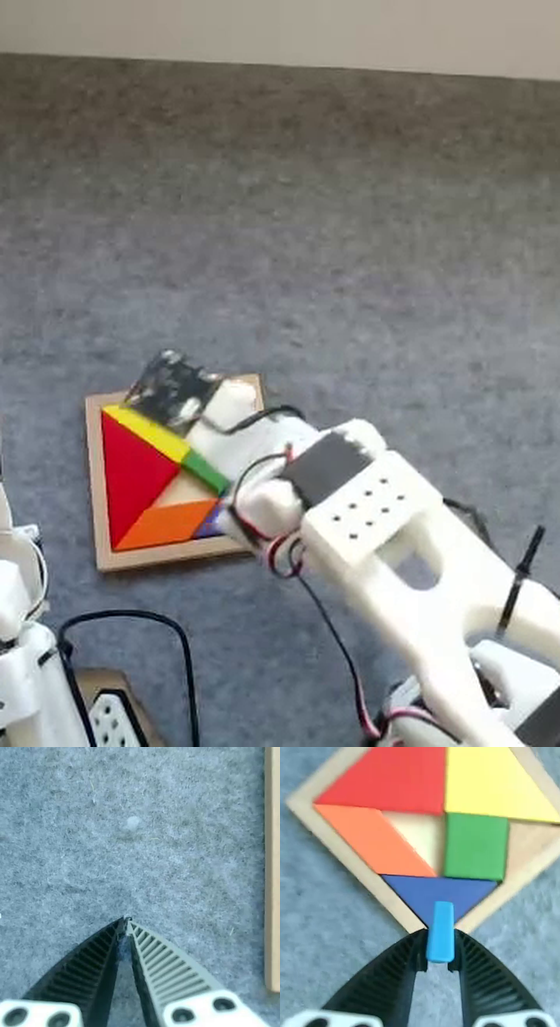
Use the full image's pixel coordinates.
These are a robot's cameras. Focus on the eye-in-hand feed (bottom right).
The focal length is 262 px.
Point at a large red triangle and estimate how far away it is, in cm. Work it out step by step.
Position in the image: (390, 779)
Opposite edges: (339, 777), (445, 781)
Span in pixels = √((445 − 339)² + (781 − 777)²) = 106 px
Real span ≈ 5.5 cm
Depth = focal length × real span / span in pixels = 262 × 5.5 / 106 = 13.6 cm
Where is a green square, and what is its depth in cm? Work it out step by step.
Position in the image: (476, 846)
Opposite edges: (472, 878), (478, 815)
Span in pixels = √((478 − 472)² + (878 − 815)²) = 63 px
Real span ≈ 3.6 cm
Depth = focal length × real span / span in pixels = 262 × 3.6 / 63 = 15.0 cm
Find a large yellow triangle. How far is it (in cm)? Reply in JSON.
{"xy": [494, 785], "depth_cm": 14.4}
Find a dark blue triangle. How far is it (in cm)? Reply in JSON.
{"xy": [437, 890], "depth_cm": 15.3}
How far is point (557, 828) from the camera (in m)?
0.152
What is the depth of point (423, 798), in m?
0.142
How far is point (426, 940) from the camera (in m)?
0.116
